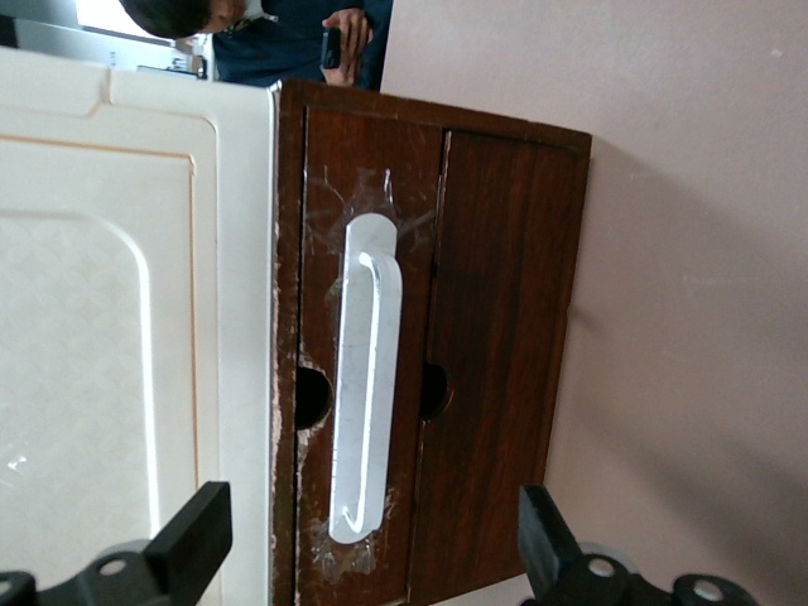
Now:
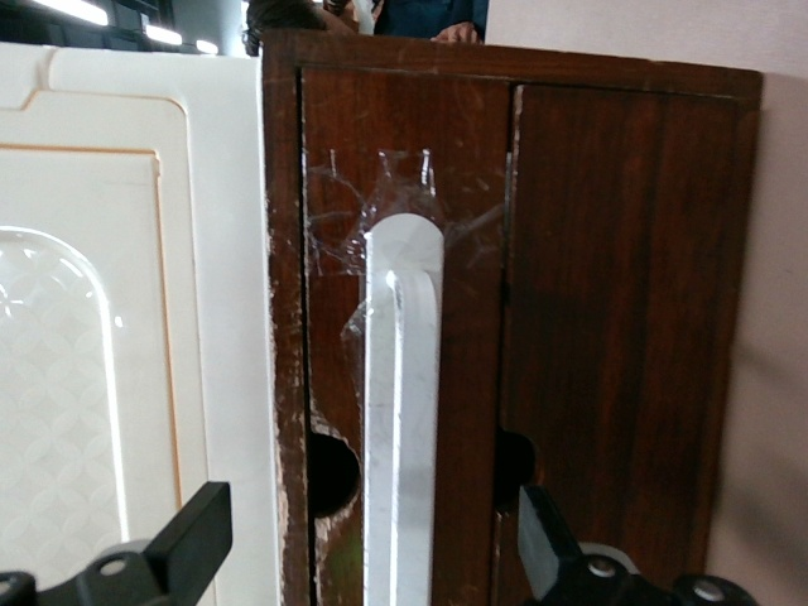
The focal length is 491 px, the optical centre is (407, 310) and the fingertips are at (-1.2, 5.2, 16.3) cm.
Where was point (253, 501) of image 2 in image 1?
[251, 419]
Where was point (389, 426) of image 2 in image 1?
[357, 360]
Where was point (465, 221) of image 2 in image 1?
[410, 220]
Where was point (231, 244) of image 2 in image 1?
[245, 229]
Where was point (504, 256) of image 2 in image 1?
[434, 245]
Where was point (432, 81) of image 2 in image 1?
[394, 123]
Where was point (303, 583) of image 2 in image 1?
[289, 477]
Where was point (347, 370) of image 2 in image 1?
[327, 321]
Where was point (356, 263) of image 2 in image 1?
[338, 246]
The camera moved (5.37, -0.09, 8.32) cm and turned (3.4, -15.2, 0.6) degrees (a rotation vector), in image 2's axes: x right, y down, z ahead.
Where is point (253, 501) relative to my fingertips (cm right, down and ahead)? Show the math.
Match in image 1: (251, 419)
Lens distortion: small
Corrected for the turn = (251, 419) rotated by (-3.4, 15.2, -0.6) degrees = (386, 445)
Disparity in x = 386 - 253 = 133 px
Pixels from centre = 386 - 407 = -21 px
Depth = (focal length * move right - pixels from centre * move ahead) / disparity = (491 * 5.37 - (-21) * 8.32) / 133 = (2636.67 - (-174.72)) / 133 = 2811.39 / 133 = 21.1 cm
Right of the camera = (x - centre x) * depth / focal length = (253 - 407) * 21.1 / 491 = -6.6 cm
Down from the camera = (y - centre y) * depth / focal length = (501 - 310) * 21.1 / 491 = 8.2 cm
From the fingertips = (right, down, depth) - fingertips = (-6.6, 8.2, 21.1) - (-1.2, 5.2, 16.3) = (-5.4, 3.0, 4.8) cm
Between the fingers? no
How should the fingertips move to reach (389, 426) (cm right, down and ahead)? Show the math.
Match in image 1: (357, 360)
Lens distortion: small
Corrected for the turn = (357, 360) rotated by (-3.4, 15.2, -0.6) degrees = (489, 390)
Disparity in x = 489 - 389 = 100 px
Pixels from centre = 489 - 407 = 82 px
Depth = (focal length * move right - pixels from centre * move ahead) / disparity = (491 * 5.37 - 82 * 8.32) / 100 = (2636.67 - 682.24) / 100 = 1954.43 / 100 = 19.5 cm
Right of the camera = (x - centre x) * depth / focal length = (389 - 407) * 19.5 / 491 = -0.7 cm
Down from the camera = (y - centre y) * depth / focal length = (426 - 310) * 19.5 / 491 = 4.6 cm
From the fingertips = (right, down, depth) - fingertips = (-0.7, 4.6, 19.5) - (-1.2, 5.2, 16.3) = (0.5, -0.6, 3.2) cm
Between the fingers? no
